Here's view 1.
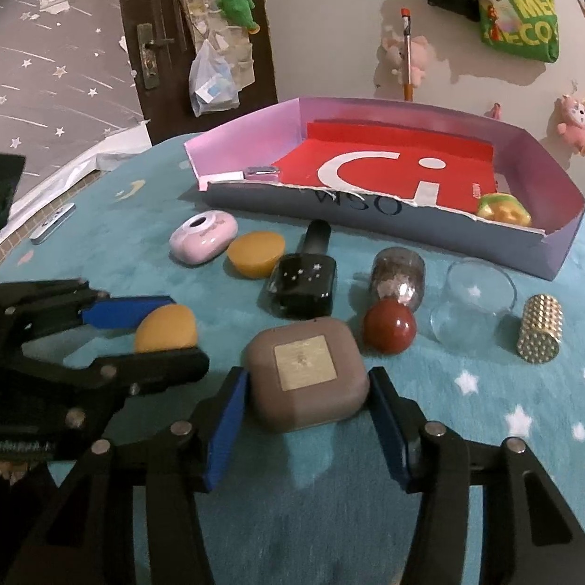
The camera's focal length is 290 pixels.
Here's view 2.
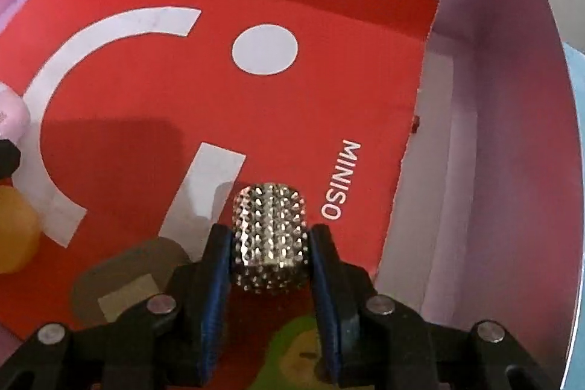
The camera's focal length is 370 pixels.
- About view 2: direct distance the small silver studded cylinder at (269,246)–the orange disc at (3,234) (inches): 4
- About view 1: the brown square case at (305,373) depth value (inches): 4
